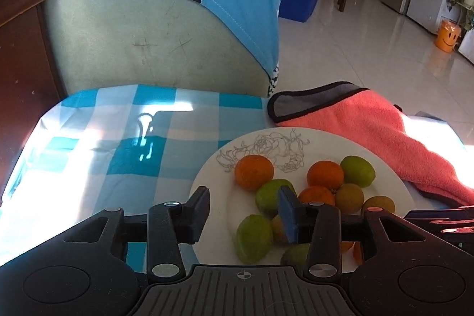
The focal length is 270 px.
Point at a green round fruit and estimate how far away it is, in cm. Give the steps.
Position in the image: (267, 194)
Edge pixels: (259, 210), (287, 180)
Span in the image = √((287 − 259)² + (210 − 180)²) = 41 px
Real span ≈ 3.2 cm
Depth = focal length × real span / span in the image = 270 × 3.2 / 41 = 21.1 cm
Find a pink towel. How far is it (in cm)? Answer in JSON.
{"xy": [347, 110], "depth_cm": 31.0}
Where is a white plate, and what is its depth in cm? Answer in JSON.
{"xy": [293, 149], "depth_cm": 27.3}
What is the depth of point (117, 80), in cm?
34.4
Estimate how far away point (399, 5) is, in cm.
243.1
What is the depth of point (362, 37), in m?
1.60
